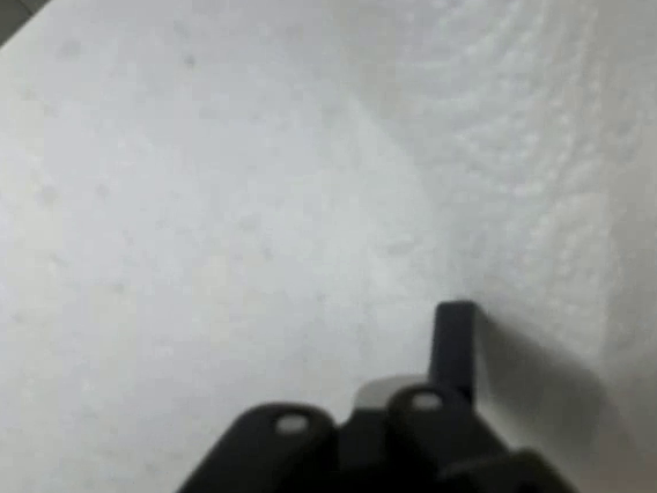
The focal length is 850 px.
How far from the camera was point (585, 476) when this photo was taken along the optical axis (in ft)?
0.559

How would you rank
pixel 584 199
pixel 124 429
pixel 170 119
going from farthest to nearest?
pixel 124 429 > pixel 170 119 > pixel 584 199

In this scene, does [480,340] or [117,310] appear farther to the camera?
[117,310]

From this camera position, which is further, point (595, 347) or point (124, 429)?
point (124, 429)

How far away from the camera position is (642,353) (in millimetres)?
154

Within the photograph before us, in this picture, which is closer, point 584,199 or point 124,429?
point 584,199

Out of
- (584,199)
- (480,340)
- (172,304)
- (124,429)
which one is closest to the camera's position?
(584,199)

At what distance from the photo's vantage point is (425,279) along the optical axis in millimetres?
194

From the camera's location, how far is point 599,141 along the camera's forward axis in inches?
5.27

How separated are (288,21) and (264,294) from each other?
0.065m

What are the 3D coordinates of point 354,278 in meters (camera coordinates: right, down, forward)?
(0.006, 0.007, 0.198)

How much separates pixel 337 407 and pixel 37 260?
79mm

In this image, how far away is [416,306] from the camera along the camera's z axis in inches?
7.81

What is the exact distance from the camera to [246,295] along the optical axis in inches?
8.11

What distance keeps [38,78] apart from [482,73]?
0.332 feet

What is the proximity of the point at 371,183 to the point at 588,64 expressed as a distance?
6.7 cm

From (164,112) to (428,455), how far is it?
10.7cm

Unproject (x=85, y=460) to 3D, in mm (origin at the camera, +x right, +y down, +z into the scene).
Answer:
(-64, 57, 241)

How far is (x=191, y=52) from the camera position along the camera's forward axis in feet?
0.591

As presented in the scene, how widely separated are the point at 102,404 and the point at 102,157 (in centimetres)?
7.0

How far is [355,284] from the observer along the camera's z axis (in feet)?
0.653

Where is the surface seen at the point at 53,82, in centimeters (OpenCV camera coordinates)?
(-5.6, -3.4, 19.0)

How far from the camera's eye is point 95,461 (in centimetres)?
24.1
